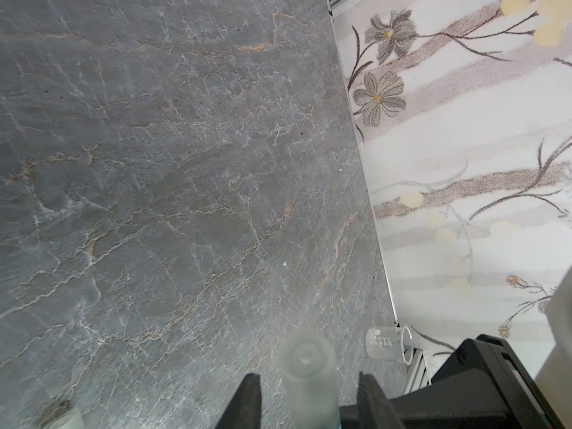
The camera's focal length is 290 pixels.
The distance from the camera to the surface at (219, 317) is 24.1 centimeters.
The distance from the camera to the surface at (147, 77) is 22.9 centimeters.
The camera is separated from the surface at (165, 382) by 20.0 centimeters.
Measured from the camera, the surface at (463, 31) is 47.9 centimeters away.
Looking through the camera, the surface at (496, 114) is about 47.0 centimeters away.
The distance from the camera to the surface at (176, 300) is 21.6 centimeters.
